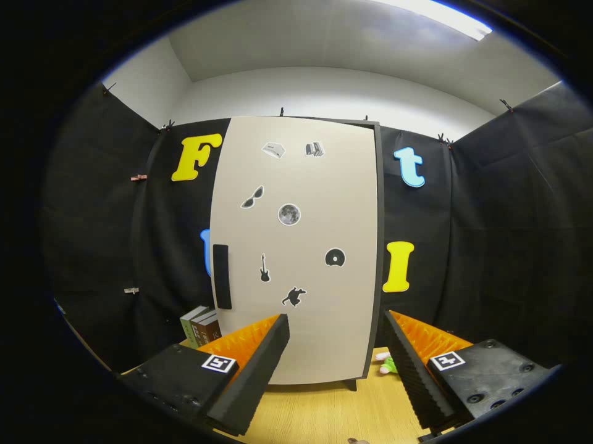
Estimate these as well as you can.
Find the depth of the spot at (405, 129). Roughly 103.5 cm from the viewpoint.
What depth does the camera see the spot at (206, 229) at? Approximately 85.9 cm.
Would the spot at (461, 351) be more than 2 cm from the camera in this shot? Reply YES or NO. YES
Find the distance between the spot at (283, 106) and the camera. Its depth is about 103.5 cm.
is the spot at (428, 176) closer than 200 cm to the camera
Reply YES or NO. YES
